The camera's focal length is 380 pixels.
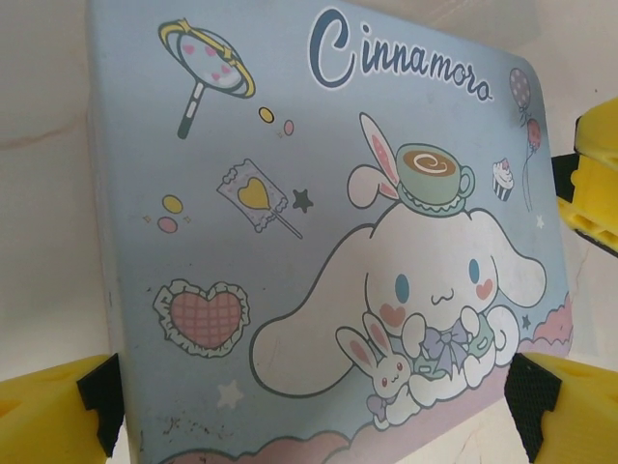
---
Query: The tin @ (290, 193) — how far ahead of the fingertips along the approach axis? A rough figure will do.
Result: 2 cm from the fingertips.
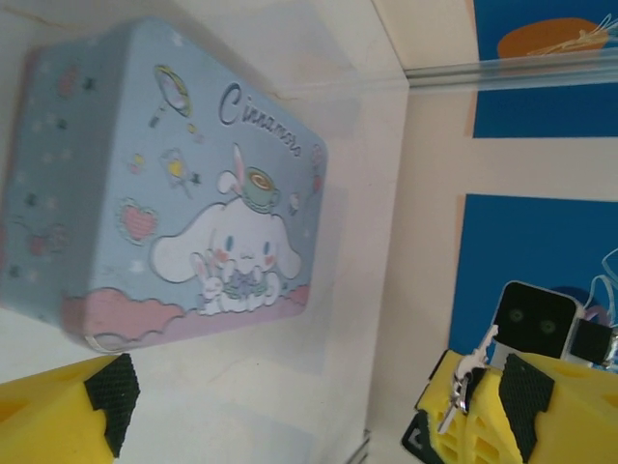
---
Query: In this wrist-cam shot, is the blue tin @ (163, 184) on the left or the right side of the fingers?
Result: left
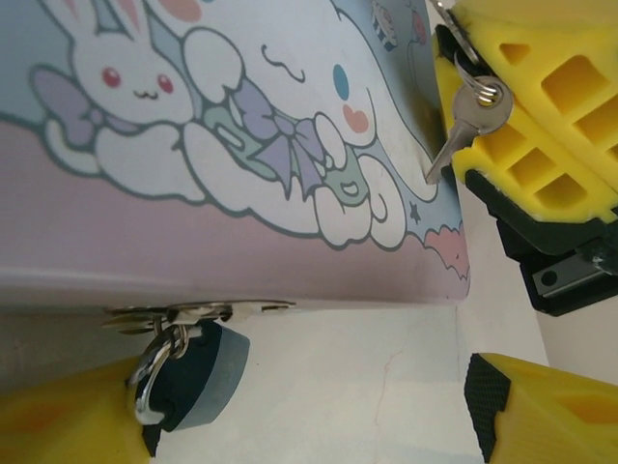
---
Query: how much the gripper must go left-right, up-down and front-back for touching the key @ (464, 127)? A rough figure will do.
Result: 4 cm right, 5 cm up and 3 cm forward, gripper frame.
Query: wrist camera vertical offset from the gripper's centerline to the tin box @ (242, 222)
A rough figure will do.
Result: A correction of 5 cm up.
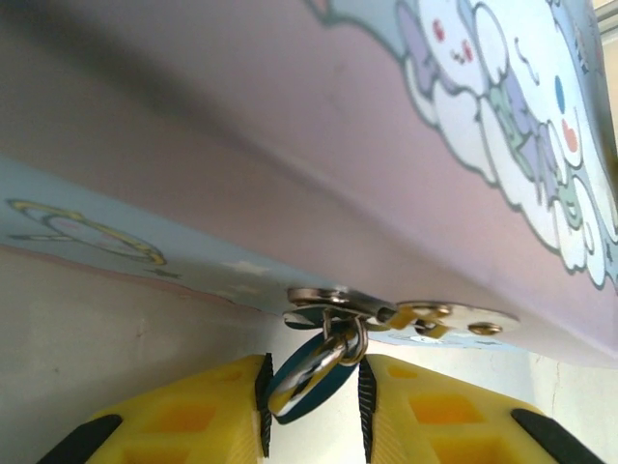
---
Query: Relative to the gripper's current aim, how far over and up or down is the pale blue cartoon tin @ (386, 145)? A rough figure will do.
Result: 1 cm right and 6 cm up should do it.
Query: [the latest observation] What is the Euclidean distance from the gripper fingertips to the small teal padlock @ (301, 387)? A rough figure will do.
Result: 2 cm from the fingertips.
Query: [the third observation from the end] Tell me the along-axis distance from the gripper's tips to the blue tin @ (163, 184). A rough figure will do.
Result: About 8 cm along the axis.
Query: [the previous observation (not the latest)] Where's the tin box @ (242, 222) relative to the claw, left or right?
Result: Left, no doubt.
